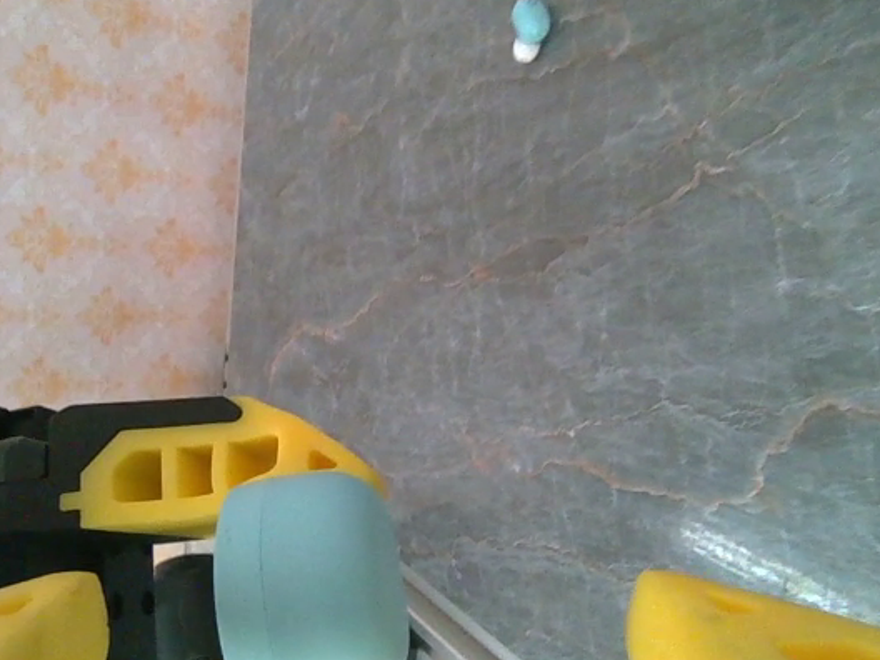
If the wrist camera were remounted upside down, on which side of the pale blue earbud seen at (530,22) would the gripper show up in its photos, right or left?
1) left
2) right
Answer: 2
Swiping the pale blue earbud seen at (530,22) away from the gripper: right or left, from the camera's view?
1) right
2) left
Answer: 1
